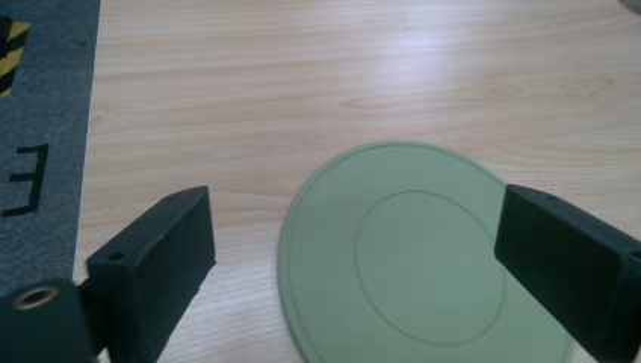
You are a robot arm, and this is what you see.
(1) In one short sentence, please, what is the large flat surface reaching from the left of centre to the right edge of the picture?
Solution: It is a light tabletop with a wood-grain look.
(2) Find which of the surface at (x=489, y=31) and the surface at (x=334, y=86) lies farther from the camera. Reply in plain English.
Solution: Of the surface at (x=489, y=31) and the surface at (x=334, y=86), the one farther from the camera is the surface at (x=489, y=31).
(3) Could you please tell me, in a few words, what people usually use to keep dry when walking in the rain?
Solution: An umbrella or a raincoat
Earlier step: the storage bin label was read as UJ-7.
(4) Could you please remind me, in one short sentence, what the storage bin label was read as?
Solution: The storage bin label was read as UJ-7.
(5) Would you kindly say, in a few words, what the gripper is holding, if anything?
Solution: Nothing, its jaws are empty
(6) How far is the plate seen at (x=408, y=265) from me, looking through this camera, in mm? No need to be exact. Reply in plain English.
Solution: The distance between the camera and the plate seen at (x=408, y=265) comes out to 174 mm.
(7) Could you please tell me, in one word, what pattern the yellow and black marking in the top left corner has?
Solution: Stripes
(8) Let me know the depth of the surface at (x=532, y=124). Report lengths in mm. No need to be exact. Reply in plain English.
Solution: Along the camera's viewing axis, the surface at (x=532, y=124) is 248 mm out.
